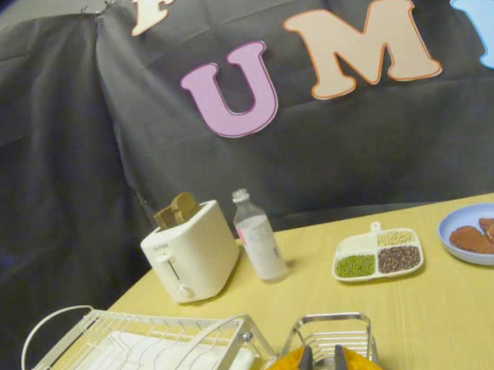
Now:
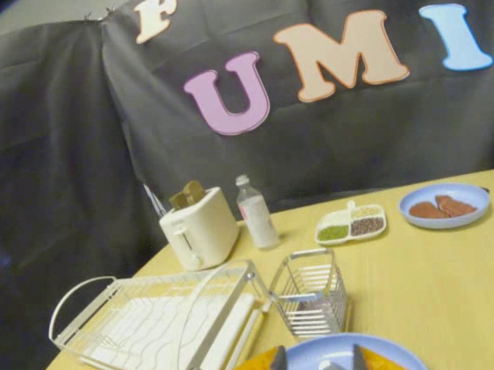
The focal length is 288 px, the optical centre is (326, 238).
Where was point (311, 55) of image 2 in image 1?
[327, 45]
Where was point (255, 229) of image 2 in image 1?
[257, 257]
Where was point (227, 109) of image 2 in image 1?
[229, 107]
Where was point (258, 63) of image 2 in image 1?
[265, 54]
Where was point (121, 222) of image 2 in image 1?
[109, 235]
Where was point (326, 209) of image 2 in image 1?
[345, 232]
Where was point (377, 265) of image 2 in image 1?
[415, 316]
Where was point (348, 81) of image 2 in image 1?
[372, 77]
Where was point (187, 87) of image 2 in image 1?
[184, 82]
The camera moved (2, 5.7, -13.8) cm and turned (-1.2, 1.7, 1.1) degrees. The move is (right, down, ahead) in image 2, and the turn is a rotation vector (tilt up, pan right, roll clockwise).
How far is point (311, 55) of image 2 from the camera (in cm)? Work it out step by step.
Match in image 1: (327, 45)
Lens distortion: too large to triangulate
Estimated depth ≈ 71.2 cm
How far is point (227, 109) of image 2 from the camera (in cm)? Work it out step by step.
Match in image 1: (229, 107)
Lens distortion: too large to triangulate
Estimated depth ≈ 84.6 cm
